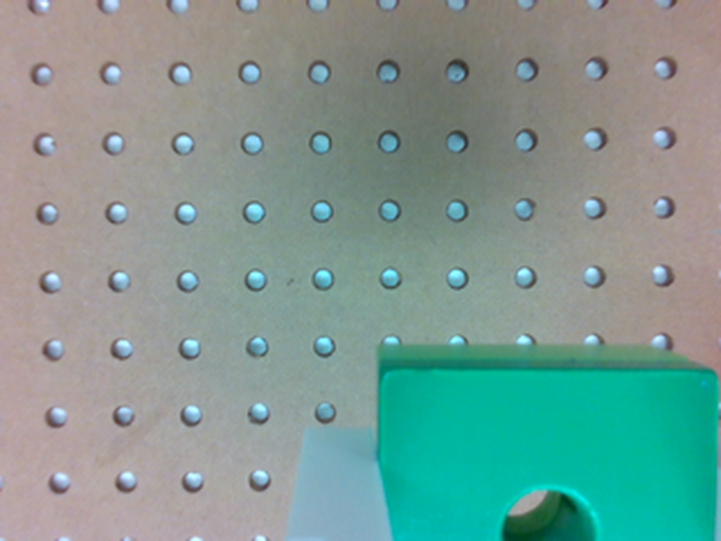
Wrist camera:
Input: Between the spot at <167, 303> and the spot at <451, 206>, how far is it?
1. 0.24 m 2. 0.11 m 3. 0.53 m
Output: 2.
Input: how far is the spot at <122, 305> from the spot at <408, 267> in real life
1. 0.03 m 2. 0.05 m 3. 0.11 m 4. 0.21 m
Output: 3.
Input: How far back from the lens is the spot at <318, 346>?
1. 0.26 m 2. 0.51 m
Output: 1.
Input: Depth estimate for the spot at <122, 305>, please.
1. 0.26 m 2. 0.54 m
Output: 1.
